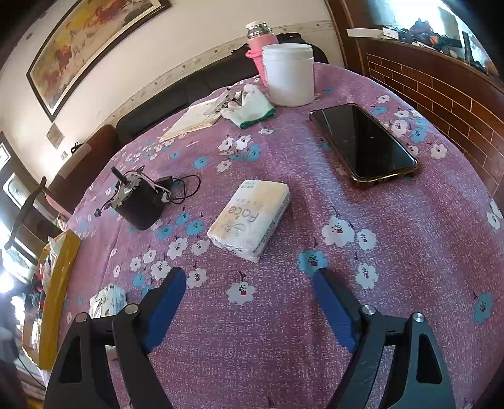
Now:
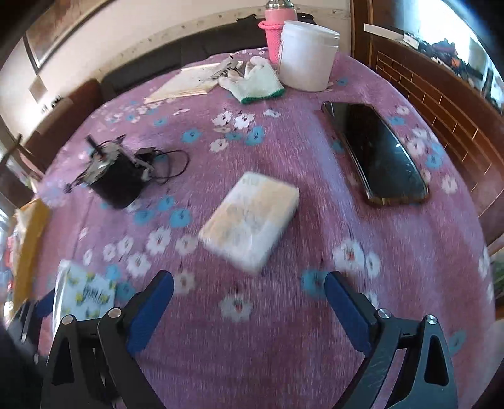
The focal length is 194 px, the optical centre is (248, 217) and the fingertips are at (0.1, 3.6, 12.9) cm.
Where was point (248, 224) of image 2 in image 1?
[245, 219]
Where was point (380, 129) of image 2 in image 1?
[364, 122]
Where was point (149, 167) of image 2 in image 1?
[167, 191]
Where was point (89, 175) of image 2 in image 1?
[116, 201]
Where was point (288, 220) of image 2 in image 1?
[281, 211]
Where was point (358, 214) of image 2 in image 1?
[347, 197]
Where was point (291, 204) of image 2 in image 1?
[281, 198]
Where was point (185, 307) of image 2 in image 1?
[198, 299]
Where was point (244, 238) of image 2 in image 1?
[242, 231]
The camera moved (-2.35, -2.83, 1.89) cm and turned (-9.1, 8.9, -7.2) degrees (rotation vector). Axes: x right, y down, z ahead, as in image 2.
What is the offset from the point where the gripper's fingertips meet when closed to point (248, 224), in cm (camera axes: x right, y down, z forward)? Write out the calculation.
Match in image 1: (245, 219)
Lens distortion: small
With the camera's turn undone = (245, 219) rotated by (9.1, -8.9, 7.2) degrees = (216, 185)
Parallax in y = 185 - 224 = -39 px
Pixels from centre = 185 - 217 = -32 px
Depth = (focal length * move down - pixels from centre * move ahead) / parallax = (194 * (-2.83) - (-32) * 1.89) / (-39) = (-549.02 - (-60.48)) / (-39) = -488.54 / (-39) = 12.5 cm
Right of the camera = (x - centre x) * depth / focal length = (248 - 248) * 12.5 / 194 = 0.0 cm
Down from the camera = (y - centre y) * depth / focal length = (224 - 217) * 12.5 / 194 = 0.5 cm
From the fingertips = (right, down, depth) - fingertips = (0.0, 0.5, 12.5) - (0.1, 3.6, 12.9) = (-0.1, -3.1, -0.4) cm
Between the fingers? no
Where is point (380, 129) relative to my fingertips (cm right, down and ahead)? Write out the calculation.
Match in image 1: (364, 122)
Lens distortion: too large to triangulate
Estimated depth: about 16.7 cm
Right of the camera: about 15.1 cm
Down from the camera: about -10.0 cm
From the fingertips = (right, down, depth) - fingertips = (15.1, -10.0, 16.7) - (0.1, 3.6, 12.9) = (15.0, -13.6, 3.8) cm
Between the fingers? no
